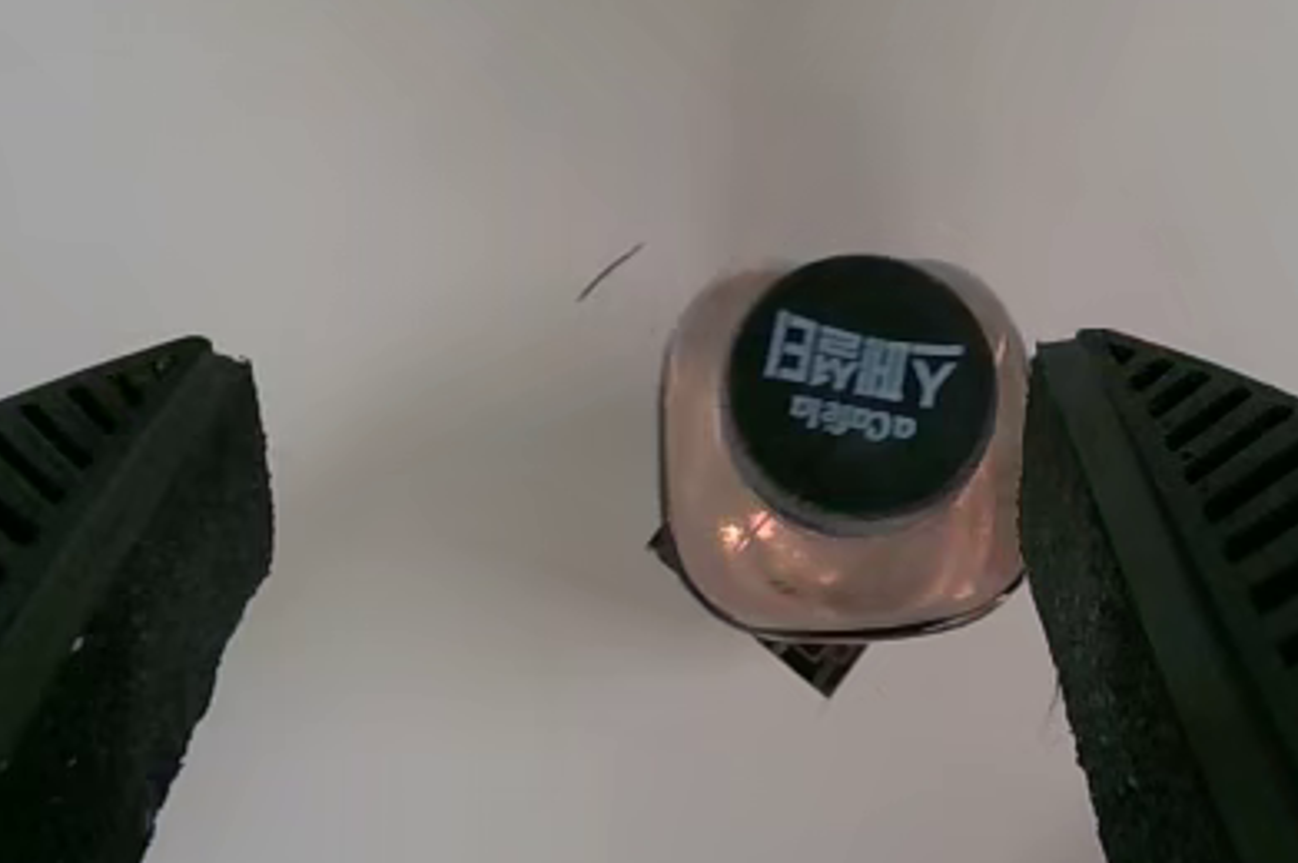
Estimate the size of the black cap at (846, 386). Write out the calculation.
Physical size ≈ 3.8 cm
Opposite edges: (728, 386), (994, 386)
Apparent size = 994 − 728 = 266 px
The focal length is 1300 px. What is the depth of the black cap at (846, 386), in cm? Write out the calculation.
Depth = focal length × physical size / apparent size = 1300 × 3.8 / 266 = 18.6 cm
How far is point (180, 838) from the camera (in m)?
0.323
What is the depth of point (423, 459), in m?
0.349
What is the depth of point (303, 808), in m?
0.324
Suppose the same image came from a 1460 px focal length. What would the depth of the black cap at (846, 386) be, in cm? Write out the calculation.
Depth = focal length × physical size / apparent size = 1460 × 3.8 / 266 = 20.9 cm
